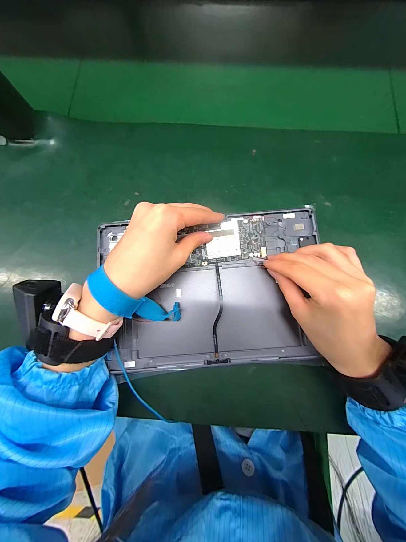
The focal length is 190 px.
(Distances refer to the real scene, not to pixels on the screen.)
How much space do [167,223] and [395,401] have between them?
24.4 centimetres

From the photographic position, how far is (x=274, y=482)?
28.5 centimetres

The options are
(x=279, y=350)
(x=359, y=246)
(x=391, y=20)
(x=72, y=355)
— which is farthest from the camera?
(x=391, y=20)

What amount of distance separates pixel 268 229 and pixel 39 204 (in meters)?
0.31

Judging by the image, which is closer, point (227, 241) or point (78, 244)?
point (227, 241)

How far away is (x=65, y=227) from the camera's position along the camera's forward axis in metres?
0.26

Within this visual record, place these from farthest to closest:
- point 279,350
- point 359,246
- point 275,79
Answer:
point 275,79, point 359,246, point 279,350

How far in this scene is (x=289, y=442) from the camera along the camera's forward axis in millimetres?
333

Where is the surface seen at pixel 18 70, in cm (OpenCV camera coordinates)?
(-23.6, -25.7, 24.3)

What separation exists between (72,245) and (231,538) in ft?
1.21

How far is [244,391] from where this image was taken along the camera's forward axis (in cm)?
22.4

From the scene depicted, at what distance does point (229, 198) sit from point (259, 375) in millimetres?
227

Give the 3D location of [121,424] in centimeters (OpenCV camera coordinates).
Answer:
(-16.3, 30.6, 37.8)

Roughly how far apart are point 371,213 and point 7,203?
1.618 feet

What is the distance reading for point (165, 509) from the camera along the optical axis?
0.681ft

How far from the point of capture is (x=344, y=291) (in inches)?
5.71

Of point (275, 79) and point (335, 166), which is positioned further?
point (275, 79)

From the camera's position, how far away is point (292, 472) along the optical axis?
0.29 m

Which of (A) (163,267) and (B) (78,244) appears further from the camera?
(B) (78,244)

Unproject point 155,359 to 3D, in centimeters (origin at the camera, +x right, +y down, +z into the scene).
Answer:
(-5.2, 9.7, 20.7)

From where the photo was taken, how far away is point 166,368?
0.20m

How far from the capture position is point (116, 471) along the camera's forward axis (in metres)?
0.32

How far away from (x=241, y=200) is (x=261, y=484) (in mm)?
423
